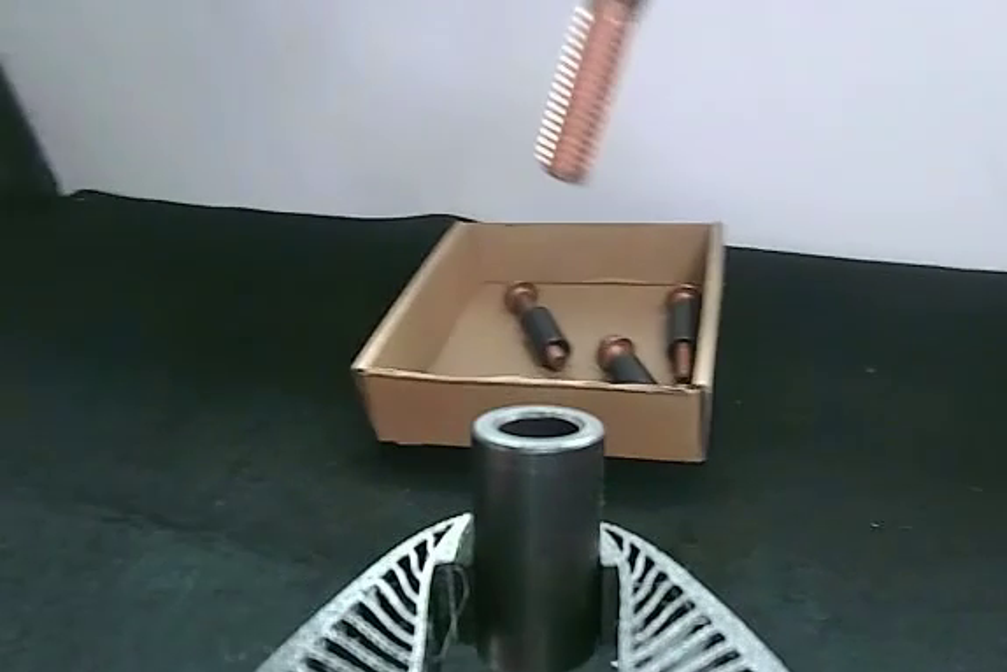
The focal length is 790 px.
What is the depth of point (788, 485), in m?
0.343
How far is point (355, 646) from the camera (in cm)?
10.1
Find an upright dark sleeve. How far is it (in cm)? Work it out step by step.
Position in the image: (539, 509)
Edges: (474, 537), (598, 543)
Span in pixels = √((598 − 474)² + (543 − 537)²) = 124 px
Actual span ≈ 1.9 cm
Distance from the camera = focal length × actual span / span in pixels = 790 × 1.9 / 124 = 12.1 cm
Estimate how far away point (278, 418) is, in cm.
41.8
